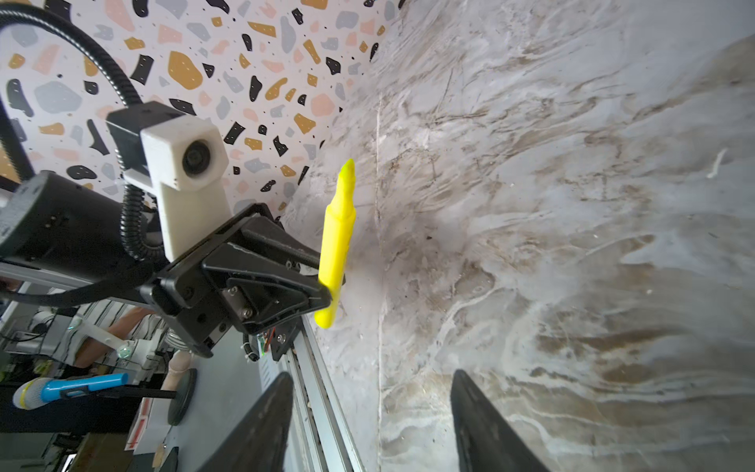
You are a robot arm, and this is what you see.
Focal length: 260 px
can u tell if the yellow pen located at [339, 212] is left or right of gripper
Left.

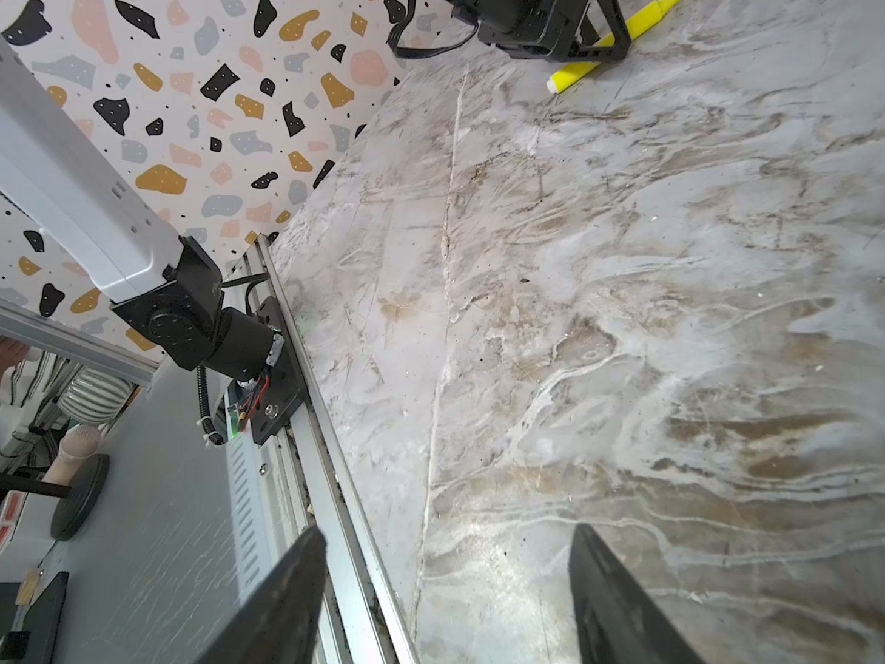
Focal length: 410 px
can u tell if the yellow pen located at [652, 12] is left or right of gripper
Right.

